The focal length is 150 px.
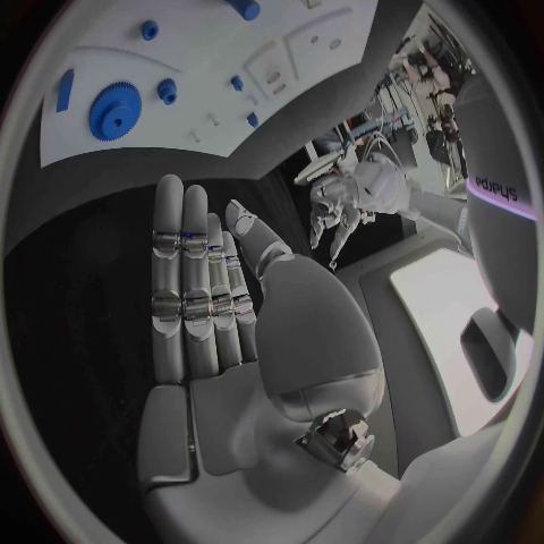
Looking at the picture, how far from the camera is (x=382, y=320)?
64.47 inches

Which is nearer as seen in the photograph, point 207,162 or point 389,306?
point 207,162

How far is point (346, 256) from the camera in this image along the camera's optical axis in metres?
3.087

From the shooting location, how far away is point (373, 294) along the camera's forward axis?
81.81 inches

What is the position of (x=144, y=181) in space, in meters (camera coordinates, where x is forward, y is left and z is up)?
(0.225, 0.246, 0.145)

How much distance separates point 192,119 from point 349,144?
4.612 feet

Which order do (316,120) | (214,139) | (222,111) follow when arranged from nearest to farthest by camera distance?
1. (222,111)
2. (214,139)
3. (316,120)

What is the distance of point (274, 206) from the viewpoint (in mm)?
1726

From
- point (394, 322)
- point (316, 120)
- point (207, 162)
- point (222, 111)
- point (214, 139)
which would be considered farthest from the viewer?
point (394, 322)

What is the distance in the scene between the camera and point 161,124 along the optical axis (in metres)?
0.145

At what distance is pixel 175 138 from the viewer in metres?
0.189

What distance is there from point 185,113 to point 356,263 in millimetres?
3513

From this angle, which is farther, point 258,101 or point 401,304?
point 401,304

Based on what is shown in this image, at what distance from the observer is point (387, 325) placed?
1.529m

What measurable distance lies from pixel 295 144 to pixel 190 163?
0.471 meters

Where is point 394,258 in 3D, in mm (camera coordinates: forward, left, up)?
(2191, -2307, 193)

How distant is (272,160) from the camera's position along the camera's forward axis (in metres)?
0.615

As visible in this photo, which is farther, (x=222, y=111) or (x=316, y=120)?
(x=316, y=120)

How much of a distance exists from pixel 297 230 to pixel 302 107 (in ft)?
7.198

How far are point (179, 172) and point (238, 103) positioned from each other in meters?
0.182

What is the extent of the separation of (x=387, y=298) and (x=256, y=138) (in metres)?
2.381

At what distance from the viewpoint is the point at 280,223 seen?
70.38 inches

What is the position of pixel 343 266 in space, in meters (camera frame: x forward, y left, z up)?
(3.182, -1.717, 0.097)
